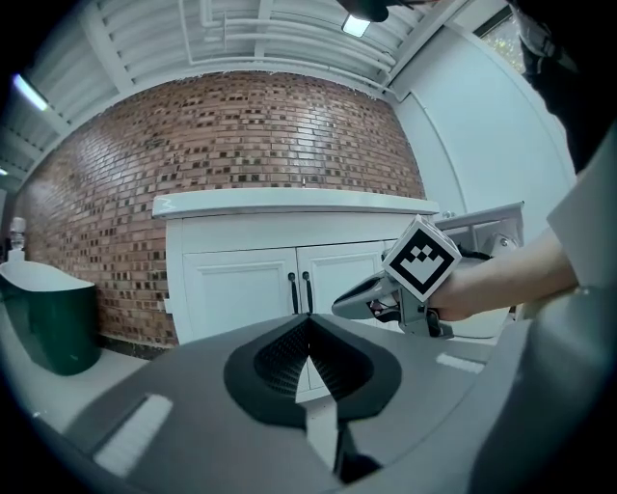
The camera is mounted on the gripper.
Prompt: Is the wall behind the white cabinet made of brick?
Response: Yes, it is

Prompt: How far is the spot at (411, 180) from where the picture was taken, in inches?
Response: About 48.5 inches from the camera.

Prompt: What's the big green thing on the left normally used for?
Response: Taking a bath

Prompt: Could you estimate how far the spot at (370, 240) is from the camera, in inches?
Response: Estimated at 17.2 inches.

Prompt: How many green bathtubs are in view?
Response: Just one

